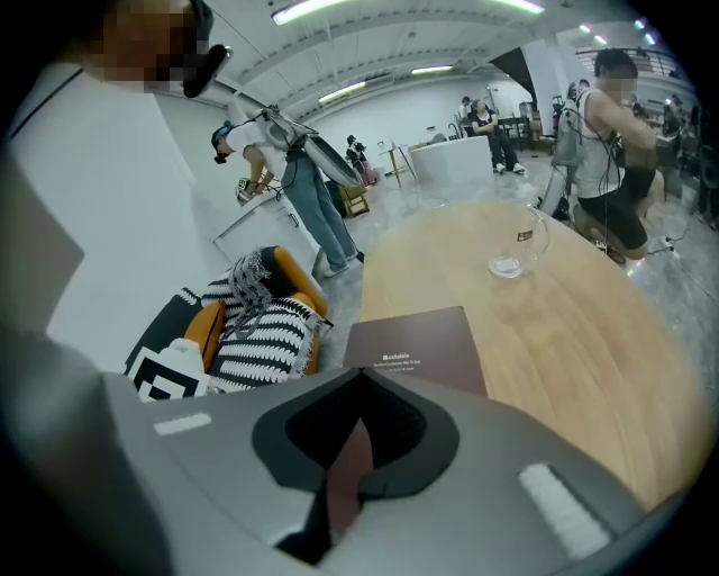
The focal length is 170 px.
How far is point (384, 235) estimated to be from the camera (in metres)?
0.492

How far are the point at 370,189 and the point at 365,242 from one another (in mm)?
2773

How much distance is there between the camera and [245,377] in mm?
373

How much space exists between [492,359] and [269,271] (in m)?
0.671

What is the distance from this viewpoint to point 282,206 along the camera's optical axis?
3.628ft

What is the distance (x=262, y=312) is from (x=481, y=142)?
2.831m

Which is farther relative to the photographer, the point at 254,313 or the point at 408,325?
the point at 254,313

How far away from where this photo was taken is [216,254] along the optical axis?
3.010 ft

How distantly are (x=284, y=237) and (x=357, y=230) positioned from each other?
106.0 centimetres

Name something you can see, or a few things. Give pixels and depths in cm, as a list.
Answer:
- cover (417, 342): 18.9 cm

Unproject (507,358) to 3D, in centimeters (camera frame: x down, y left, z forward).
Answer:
(8.3, -15.8, 14.9)

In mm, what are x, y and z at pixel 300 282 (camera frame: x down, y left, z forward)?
(-2, 258, 657)

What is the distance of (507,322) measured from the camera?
17.7 cm

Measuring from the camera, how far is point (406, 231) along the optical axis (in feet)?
1.513

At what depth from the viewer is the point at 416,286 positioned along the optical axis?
0.294 meters

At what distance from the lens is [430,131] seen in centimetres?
337.2

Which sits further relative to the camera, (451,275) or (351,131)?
(351,131)

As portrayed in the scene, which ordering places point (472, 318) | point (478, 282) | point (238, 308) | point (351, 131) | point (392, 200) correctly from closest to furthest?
1. point (472, 318)
2. point (478, 282)
3. point (238, 308)
4. point (392, 200)
5. point (351, 131)
